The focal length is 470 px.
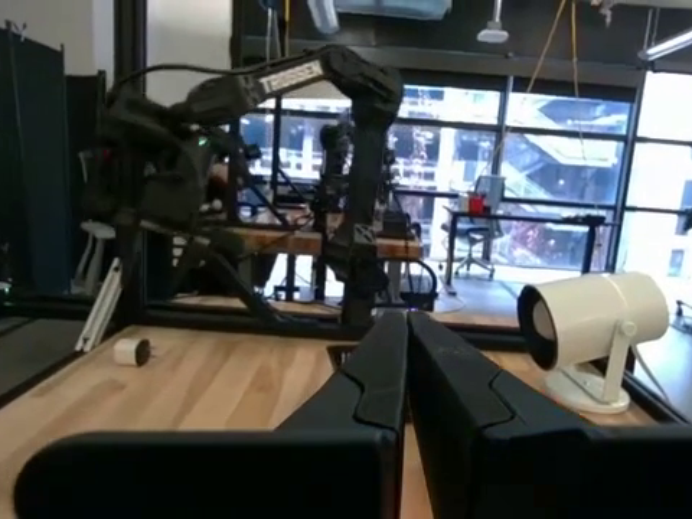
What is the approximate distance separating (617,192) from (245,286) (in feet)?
14.155

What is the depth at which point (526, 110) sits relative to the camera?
159.30 inches

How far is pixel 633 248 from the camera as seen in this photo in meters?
4.161

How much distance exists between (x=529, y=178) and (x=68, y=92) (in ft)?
12.308

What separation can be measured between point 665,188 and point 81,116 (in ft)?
15.874

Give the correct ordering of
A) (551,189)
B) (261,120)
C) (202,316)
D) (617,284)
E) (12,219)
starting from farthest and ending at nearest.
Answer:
(551,189) > (261,120) > (12,219) > (202,316) > (617,284)

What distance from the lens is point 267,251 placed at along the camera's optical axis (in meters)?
1.732

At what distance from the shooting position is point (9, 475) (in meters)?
0.399

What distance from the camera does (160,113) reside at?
0.563 m

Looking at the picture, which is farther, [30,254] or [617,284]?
[30,254]

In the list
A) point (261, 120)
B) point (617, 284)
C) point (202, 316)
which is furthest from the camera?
point (261, 120)

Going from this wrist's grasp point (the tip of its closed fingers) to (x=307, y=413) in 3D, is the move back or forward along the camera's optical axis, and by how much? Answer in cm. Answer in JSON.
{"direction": "back", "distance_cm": 4.6}

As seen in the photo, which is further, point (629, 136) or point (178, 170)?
point (629, 136)

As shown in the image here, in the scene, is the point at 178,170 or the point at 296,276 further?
the point at 296,276

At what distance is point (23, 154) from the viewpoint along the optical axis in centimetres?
286.6

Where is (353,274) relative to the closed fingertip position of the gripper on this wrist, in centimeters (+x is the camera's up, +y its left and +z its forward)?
(-0.6, 0.3, 61.5)

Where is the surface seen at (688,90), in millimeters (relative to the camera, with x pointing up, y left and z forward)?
(1478, -2992, 3898)

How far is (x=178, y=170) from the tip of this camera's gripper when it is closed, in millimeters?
519

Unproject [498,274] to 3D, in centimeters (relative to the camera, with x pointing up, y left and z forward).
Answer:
(-14.0, -140.9, 427.4)

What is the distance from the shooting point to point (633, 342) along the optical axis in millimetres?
541

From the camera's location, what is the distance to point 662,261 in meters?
4.141

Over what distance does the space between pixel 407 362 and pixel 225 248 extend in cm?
57.3

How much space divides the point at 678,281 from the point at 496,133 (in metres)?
2.005

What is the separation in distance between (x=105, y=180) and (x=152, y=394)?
0.833 ft

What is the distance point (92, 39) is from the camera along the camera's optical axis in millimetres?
3579

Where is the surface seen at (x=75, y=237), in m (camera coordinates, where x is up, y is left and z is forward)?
(0.154, 1.864, 3.322)

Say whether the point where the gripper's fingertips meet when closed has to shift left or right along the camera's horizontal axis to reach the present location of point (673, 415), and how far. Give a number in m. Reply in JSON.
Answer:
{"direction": "right", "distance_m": 0.363}
